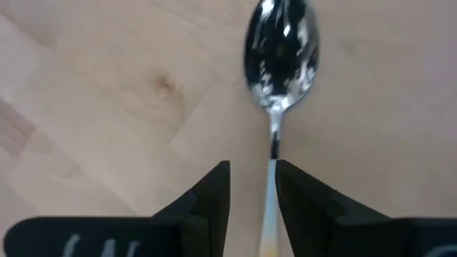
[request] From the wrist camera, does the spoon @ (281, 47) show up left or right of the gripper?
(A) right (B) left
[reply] (A)
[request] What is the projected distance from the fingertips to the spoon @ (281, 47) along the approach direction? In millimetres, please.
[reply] 16 mm
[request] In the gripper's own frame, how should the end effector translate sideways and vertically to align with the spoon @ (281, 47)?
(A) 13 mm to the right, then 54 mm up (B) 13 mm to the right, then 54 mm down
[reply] (A)
